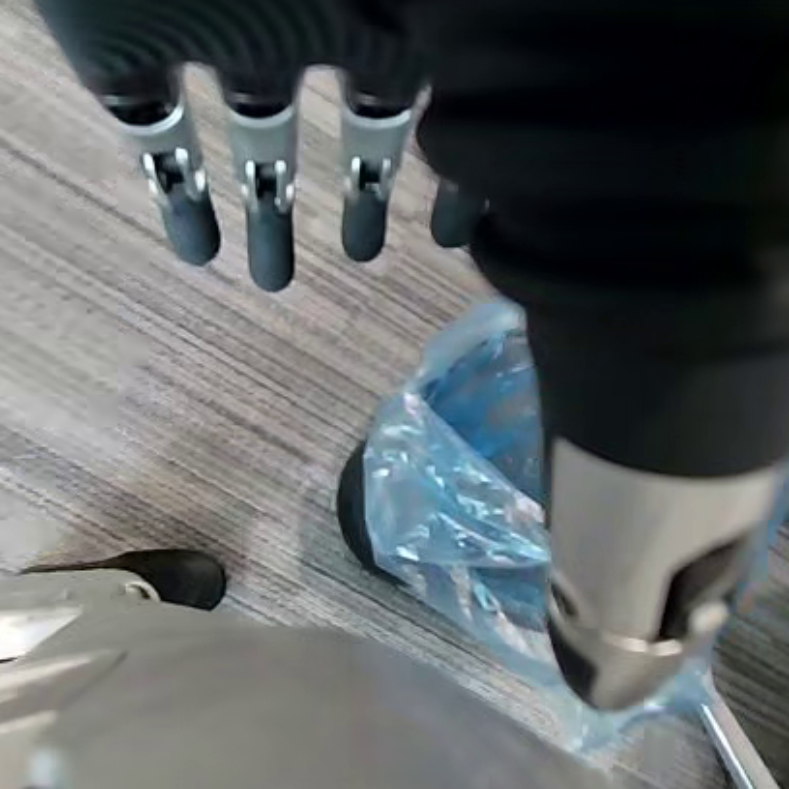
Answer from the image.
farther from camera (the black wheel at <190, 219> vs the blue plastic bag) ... blue plastic bag
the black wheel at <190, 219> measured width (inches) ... 0.5
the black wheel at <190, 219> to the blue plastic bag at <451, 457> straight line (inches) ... 8.5
